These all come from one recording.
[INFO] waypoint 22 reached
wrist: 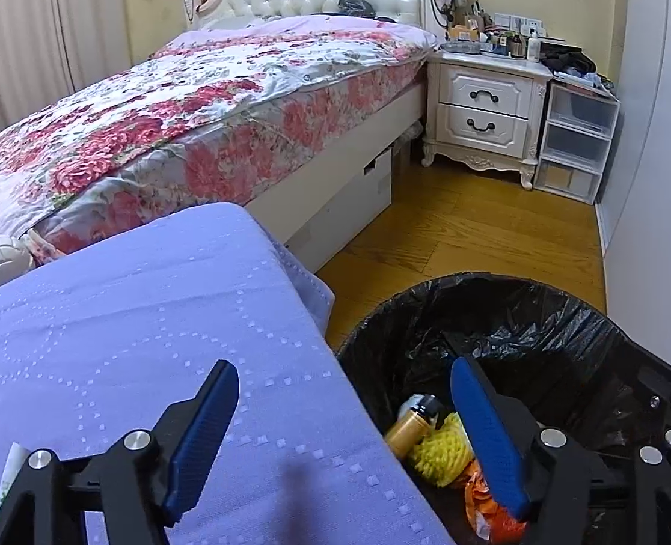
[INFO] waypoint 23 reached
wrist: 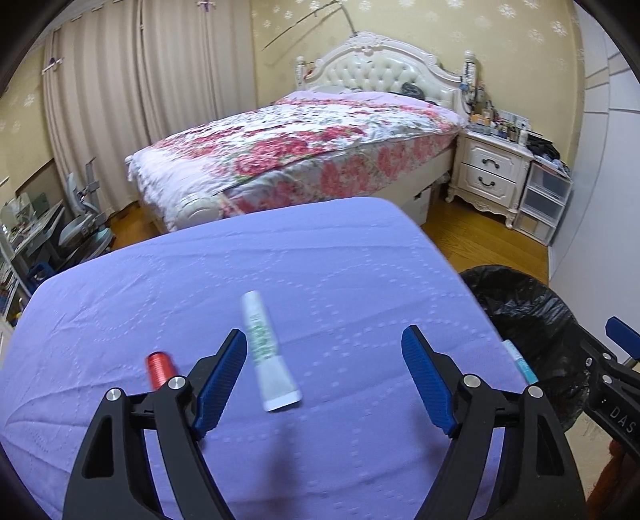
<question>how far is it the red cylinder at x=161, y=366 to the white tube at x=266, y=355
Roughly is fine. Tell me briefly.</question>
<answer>About 8 centimeters.</answer>
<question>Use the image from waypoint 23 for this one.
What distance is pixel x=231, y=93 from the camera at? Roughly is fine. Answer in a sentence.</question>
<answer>Its depth is about 220 centimeters.</answer>
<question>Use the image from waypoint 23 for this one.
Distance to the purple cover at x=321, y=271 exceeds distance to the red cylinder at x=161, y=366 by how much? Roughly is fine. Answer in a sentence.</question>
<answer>Depth difference is 9 centimeters.</answer>
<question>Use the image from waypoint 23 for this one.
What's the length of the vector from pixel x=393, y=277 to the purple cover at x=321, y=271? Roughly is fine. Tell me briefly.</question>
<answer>Straight line: 7 centimeters.</answer>
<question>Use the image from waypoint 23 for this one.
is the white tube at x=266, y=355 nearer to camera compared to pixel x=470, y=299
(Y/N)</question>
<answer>Y</answer>
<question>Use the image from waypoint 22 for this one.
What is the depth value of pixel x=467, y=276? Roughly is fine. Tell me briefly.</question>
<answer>Approximately 31 centimeters.</answer>
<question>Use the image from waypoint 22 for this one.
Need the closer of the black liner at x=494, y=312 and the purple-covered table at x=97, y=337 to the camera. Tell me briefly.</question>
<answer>Closer: the purple-covered table</answer>
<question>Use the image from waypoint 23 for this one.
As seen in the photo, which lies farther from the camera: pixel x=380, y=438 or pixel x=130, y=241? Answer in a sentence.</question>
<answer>Pixel x=130, y=241 is farther.</answer>
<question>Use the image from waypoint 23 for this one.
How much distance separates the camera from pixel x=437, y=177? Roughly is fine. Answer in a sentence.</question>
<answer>The camera is 134 centimeters from pixel x=437, y=177.</answer>
